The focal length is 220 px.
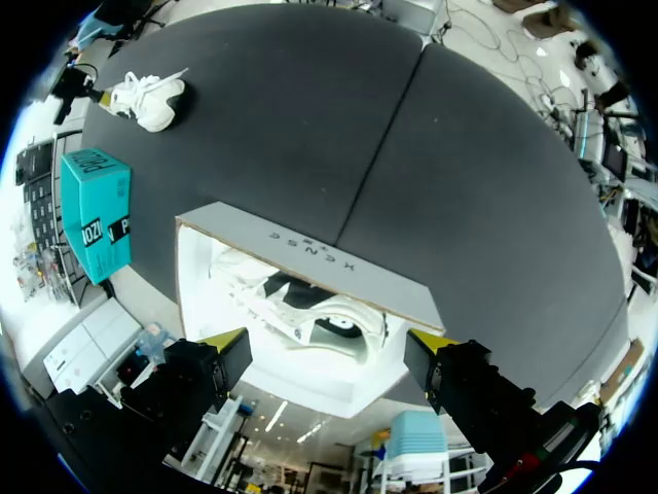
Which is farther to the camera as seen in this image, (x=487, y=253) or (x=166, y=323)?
(x=166, y=323)

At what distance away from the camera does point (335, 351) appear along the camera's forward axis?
0.264 m

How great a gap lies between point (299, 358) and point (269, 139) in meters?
0.314

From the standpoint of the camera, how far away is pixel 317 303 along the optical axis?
10.45 inches

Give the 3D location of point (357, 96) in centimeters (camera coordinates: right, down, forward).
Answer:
(3.7, -21.0, 23.5)

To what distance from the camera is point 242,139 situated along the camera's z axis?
0.922 ft

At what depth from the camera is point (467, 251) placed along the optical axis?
0.939 ft

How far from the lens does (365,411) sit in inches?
68.59

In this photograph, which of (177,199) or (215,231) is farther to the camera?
(177,199)

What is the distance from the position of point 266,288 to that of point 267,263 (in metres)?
0.067

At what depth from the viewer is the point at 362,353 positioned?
26.3 centimetres

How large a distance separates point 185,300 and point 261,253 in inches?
8.19

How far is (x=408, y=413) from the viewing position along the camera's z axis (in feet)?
5.295

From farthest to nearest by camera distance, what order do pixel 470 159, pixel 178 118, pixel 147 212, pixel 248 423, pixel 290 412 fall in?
pixel 248 423
pixel 290 412
pixel 147 212
pixel 178 118
pixel 470 159

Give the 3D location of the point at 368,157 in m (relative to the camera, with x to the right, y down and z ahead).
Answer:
(0.052, -0.125, 0.266)

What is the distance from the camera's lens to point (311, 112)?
25.3cm

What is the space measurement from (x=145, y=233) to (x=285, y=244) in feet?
1.356

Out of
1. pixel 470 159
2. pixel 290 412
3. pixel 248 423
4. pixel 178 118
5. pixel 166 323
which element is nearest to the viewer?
pixel 470 159

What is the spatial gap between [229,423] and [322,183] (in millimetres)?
2756

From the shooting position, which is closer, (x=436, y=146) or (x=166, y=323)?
(x=436, y=146)

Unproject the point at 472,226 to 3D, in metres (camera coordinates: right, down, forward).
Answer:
(0.212, -0.038, 0.271)

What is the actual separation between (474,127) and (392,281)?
0.842 ft

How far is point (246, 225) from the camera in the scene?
282 mm
